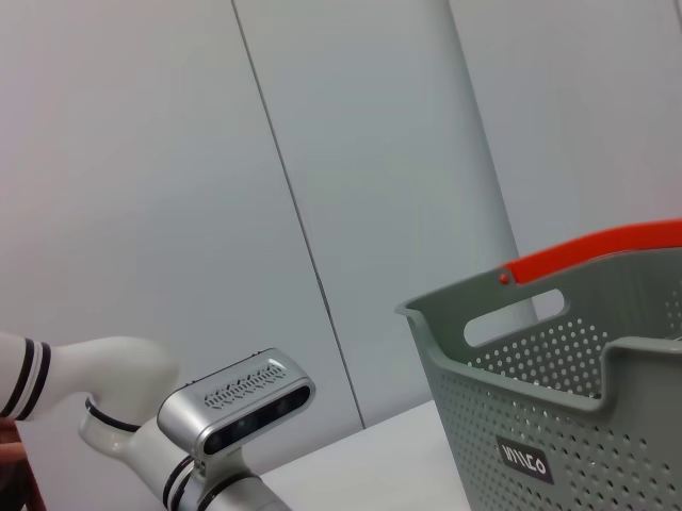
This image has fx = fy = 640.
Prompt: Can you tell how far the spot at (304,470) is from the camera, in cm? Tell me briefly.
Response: The spot at (304,470) sits 78.0 centimetres from the camera.

